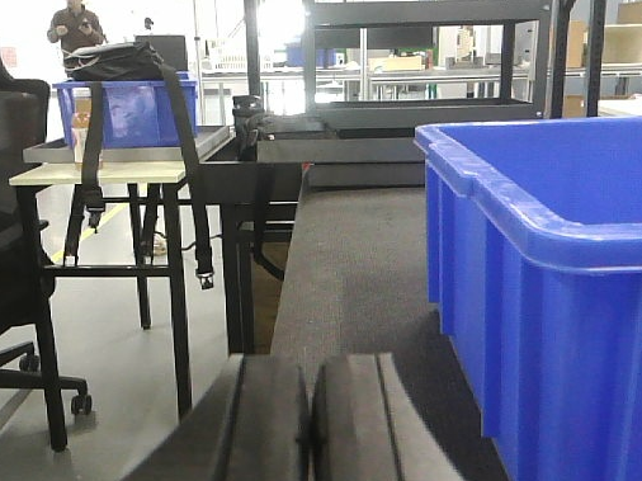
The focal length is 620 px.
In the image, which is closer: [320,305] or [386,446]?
[386,446]

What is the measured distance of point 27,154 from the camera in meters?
1.742

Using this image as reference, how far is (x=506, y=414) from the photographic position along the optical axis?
0.372 meters

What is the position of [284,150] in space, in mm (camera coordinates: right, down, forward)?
(-65, -162, 1117)

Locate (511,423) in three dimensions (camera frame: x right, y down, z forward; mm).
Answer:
(106, 102, 361)

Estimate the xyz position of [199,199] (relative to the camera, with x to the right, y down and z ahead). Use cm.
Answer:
(-31.6, -10.6, 162.2)

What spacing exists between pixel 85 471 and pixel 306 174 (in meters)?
1.119

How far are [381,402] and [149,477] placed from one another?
34 mm

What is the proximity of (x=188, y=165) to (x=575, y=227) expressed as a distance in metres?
1.368

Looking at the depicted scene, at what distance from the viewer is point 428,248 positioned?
0.588m

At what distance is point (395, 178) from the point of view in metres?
1.138

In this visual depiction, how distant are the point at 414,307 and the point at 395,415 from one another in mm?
547

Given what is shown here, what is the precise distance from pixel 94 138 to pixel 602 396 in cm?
140.9

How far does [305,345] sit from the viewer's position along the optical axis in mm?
559

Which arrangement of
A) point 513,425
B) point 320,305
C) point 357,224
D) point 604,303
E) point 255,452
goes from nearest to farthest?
point 255,452, point 604,303, point 513,425, point 320,305, point 357,224

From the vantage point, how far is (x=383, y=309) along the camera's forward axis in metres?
0.629

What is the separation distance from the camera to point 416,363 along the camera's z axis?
0.519 metres

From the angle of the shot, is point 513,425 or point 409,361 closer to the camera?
point 513,425

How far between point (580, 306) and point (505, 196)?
0.233 feet

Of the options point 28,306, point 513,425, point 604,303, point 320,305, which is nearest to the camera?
point 604,303

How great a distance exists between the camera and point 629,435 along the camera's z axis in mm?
271

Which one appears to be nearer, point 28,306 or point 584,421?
point 584,421

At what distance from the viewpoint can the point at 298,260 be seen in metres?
0.783
